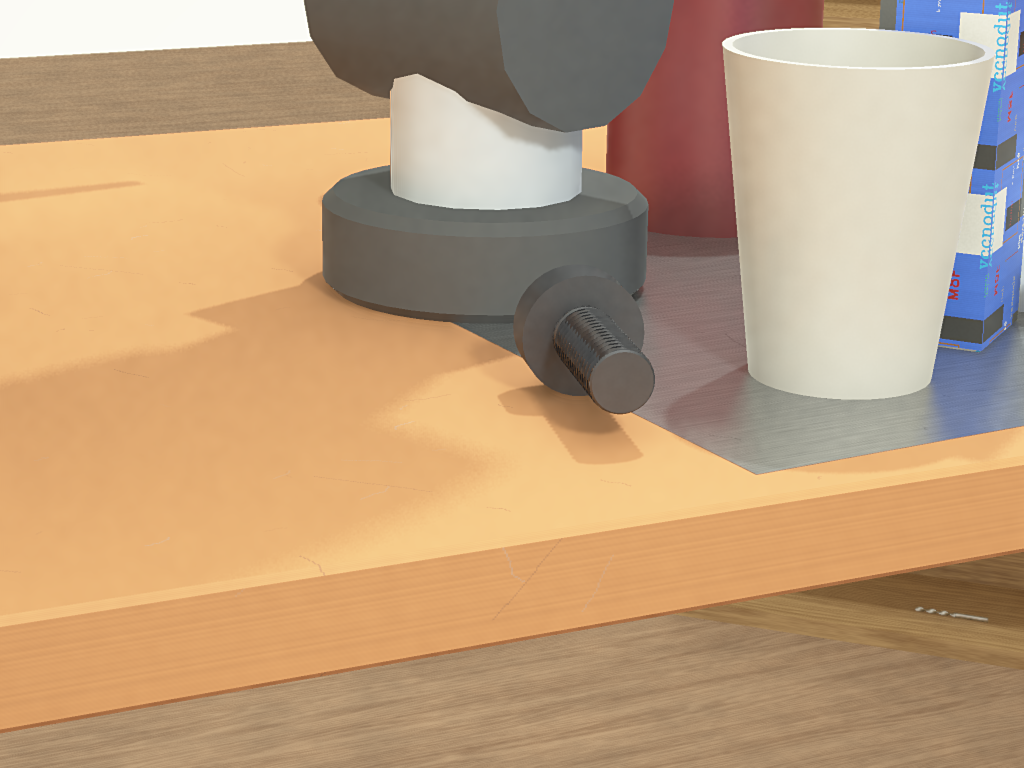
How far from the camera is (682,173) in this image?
3.019 ft

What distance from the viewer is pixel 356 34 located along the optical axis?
2.659 feet

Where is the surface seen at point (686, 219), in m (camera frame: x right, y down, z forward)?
(0.069, -0.065, 0.925)

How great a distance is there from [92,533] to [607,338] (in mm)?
164

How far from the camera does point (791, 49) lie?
0.752 m

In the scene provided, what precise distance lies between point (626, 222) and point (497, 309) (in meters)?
0.057

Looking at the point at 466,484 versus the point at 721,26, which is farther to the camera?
the point at 721,26

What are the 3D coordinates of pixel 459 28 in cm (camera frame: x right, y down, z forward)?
(-1.7, -11.7, 77.2)

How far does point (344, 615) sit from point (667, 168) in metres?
0.380

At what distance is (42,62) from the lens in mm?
5185

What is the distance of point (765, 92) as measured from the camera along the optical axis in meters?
0.696

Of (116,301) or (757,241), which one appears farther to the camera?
(116,301)

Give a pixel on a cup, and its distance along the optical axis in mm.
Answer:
[850, 200], 695 mm

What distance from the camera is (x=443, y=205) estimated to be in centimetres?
81.1

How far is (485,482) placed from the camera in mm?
642

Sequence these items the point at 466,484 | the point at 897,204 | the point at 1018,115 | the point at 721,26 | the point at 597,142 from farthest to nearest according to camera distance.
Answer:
the point at 597,142
the point at 721,26
the point at 1018,115
the point at 897,204
the point at 466,484

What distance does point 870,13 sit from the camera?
6.574ft

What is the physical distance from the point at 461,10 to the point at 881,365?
0.181 meters
